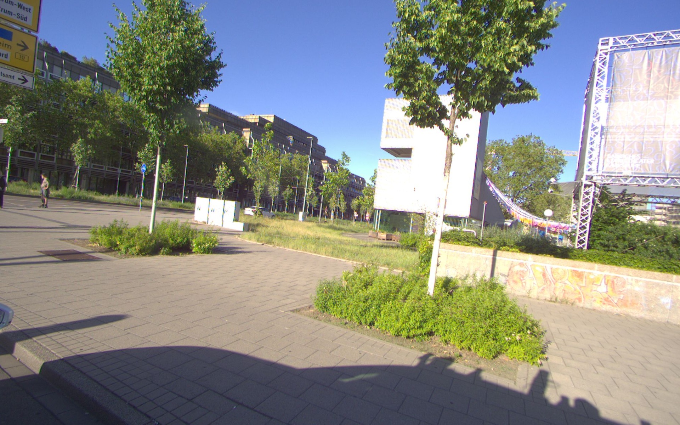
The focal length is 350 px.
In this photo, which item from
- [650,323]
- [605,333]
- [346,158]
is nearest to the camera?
[605,333]

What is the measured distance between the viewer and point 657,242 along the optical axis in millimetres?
12388

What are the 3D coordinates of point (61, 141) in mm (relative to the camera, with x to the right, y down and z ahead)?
(-39141, -10783, 48830)

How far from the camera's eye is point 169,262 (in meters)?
7.18

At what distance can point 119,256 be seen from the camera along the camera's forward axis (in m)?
7.31

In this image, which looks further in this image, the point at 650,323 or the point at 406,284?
the point at 650,323

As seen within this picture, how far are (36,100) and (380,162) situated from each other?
158ft

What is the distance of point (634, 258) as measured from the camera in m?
11.3

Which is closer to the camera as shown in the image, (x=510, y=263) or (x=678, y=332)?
(x=678, y=332)

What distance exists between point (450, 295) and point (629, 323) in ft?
11.5

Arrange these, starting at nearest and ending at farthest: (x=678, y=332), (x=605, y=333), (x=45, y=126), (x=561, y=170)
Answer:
(x=605, y=333) < (x=678, y=332) < (x=45, y=126) < (x=561, y=170)

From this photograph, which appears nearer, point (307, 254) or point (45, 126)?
point (307, 254)

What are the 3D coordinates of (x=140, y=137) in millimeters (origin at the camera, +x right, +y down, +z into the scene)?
(-36697, -14874, 63601)

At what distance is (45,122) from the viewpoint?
153 ft

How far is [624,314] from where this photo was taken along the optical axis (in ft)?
23.2

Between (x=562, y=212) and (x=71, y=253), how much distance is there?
76939 mm

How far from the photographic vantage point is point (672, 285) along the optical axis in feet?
22.1

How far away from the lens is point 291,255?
1020cm

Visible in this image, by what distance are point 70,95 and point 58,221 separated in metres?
48.7

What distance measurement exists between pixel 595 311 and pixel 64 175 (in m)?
77.3

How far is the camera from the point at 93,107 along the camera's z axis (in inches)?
2416

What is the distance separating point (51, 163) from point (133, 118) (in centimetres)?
1664

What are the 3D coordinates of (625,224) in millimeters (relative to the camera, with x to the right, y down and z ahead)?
(10499, 86, 12912)
